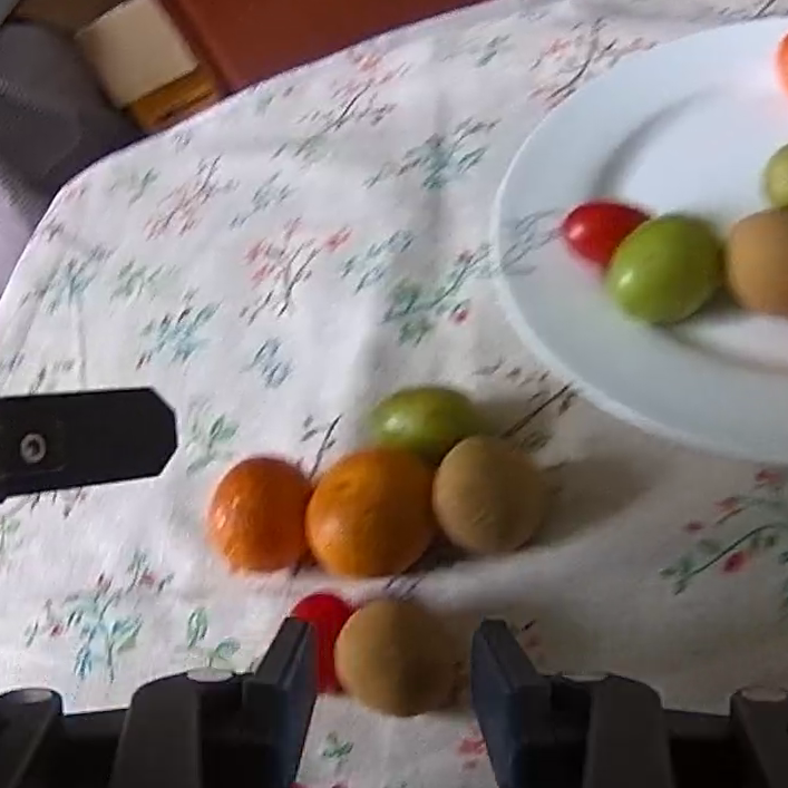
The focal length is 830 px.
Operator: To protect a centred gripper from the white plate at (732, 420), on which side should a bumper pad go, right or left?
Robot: right
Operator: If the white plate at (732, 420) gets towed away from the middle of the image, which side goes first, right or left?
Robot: right
